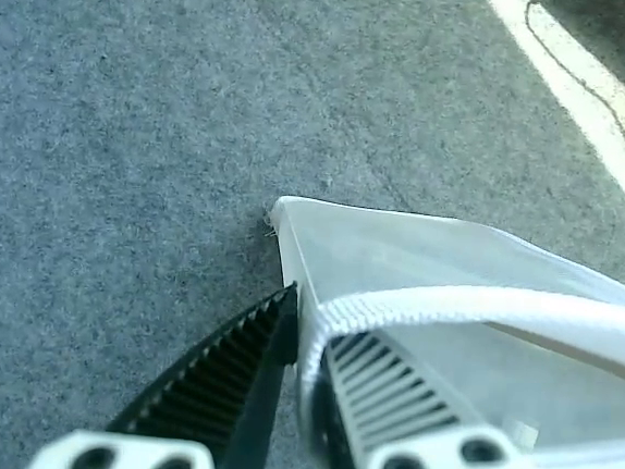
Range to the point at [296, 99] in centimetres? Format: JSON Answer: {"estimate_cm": 32.4}
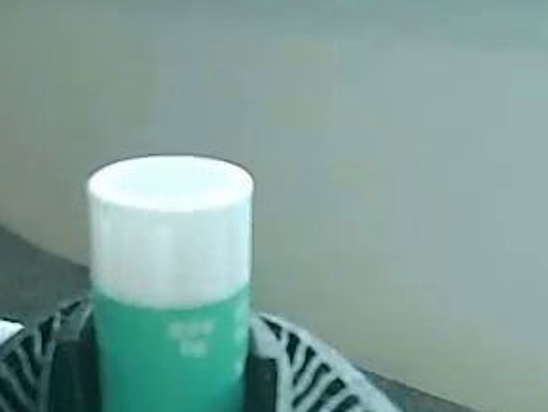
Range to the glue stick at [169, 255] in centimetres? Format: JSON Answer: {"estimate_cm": 10.8}
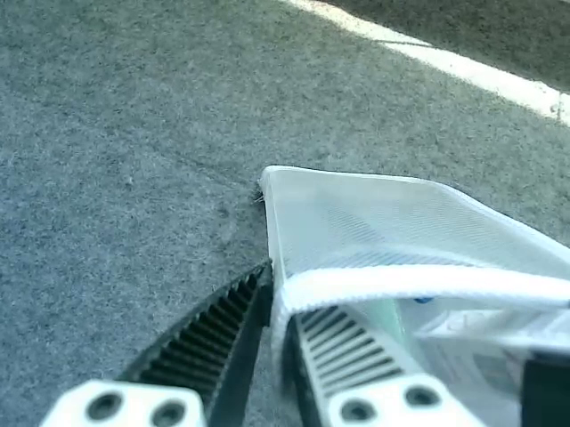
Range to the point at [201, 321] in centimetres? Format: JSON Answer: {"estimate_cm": 10.6}
